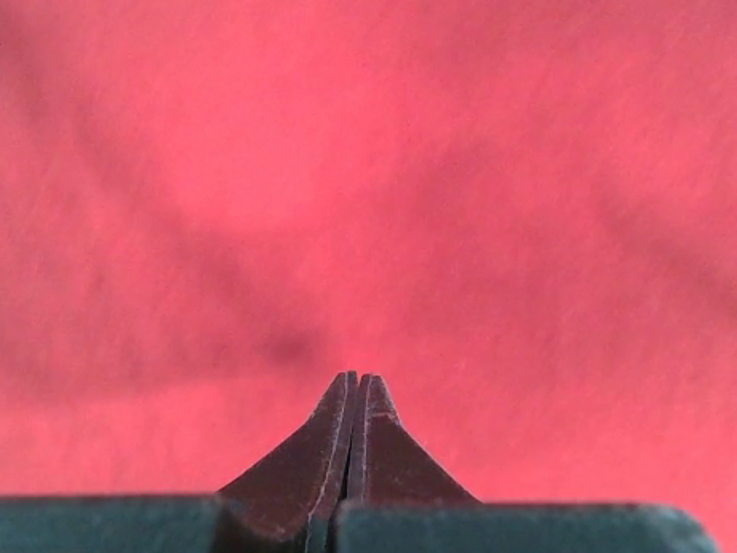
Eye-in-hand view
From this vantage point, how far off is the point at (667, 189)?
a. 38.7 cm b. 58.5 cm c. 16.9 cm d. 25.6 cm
c. 16.9 cm

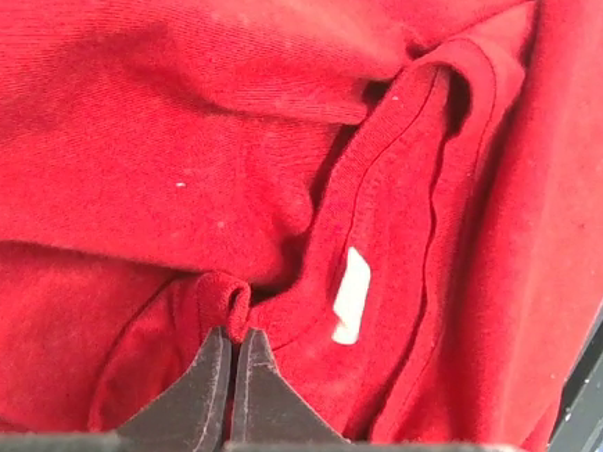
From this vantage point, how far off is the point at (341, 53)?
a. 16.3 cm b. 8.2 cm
a. 16.3 cm

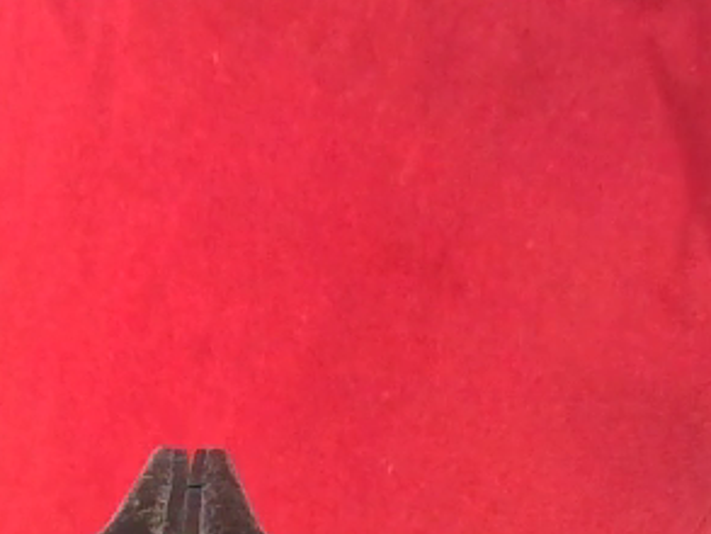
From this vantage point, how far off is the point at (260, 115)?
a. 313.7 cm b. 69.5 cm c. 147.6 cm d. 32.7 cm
d. 32.7 cm

